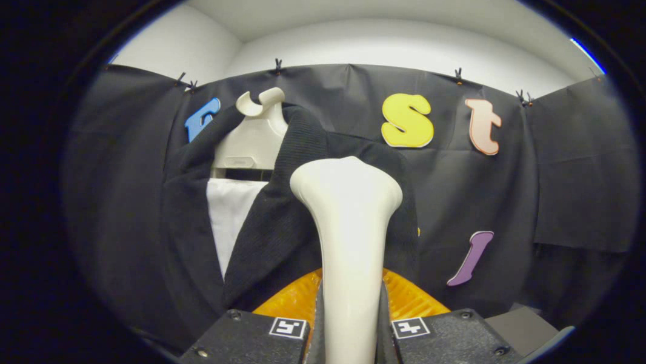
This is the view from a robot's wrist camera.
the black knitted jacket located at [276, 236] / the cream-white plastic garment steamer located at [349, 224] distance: 0.096 m
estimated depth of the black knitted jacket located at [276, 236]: 0.181 m
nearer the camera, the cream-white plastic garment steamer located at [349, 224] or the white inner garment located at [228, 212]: The cream-white plastic garment steamer
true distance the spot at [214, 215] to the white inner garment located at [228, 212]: 0.028 m
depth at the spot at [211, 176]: 0.246 m
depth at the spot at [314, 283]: 0.110 m
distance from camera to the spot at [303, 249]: 0.185 m
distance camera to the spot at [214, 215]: 0.227 m
